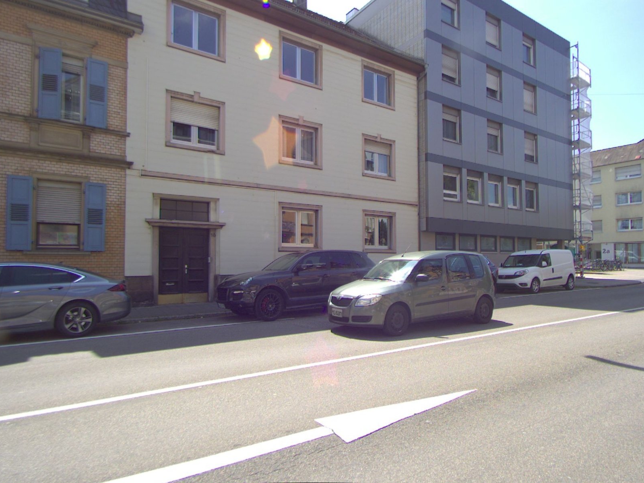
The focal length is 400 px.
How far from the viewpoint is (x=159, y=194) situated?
39.7ft

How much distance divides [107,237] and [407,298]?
8.52 m

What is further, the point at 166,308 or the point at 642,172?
the point at 642,172

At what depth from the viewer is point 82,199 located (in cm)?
1073

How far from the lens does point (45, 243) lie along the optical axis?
34.3 ft

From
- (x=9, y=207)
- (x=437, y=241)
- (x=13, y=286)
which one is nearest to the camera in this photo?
(x=13, y=286)

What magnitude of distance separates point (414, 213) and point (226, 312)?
34.9ft

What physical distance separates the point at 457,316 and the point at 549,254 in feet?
35.3

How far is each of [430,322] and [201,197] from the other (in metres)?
8.09

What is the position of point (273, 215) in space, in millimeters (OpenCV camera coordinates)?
(-1731, -897, 14057)

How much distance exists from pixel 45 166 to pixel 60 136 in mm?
882

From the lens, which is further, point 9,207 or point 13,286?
point 9,207

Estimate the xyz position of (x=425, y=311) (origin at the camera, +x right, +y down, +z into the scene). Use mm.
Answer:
(2041, 1326, 7880)

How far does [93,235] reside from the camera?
1086 cm

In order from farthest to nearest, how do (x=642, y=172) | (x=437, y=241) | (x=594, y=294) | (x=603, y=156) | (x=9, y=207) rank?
1. (x=603, y=156)
2. (x=642, y=172)
3. (x=437, y=241)
4. (x=594, y=294)
5. (x=9, y=207)

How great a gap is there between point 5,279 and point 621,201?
58.2m

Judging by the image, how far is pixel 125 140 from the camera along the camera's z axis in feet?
37.4

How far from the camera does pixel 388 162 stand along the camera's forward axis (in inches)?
689

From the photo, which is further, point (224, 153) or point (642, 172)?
point (642, 172)

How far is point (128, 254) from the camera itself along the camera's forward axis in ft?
37.3

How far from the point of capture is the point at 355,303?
7.88 meters

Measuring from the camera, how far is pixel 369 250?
16.6 m

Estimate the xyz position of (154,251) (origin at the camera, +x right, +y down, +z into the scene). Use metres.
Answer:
(-5.08, 0.30, 11.93)
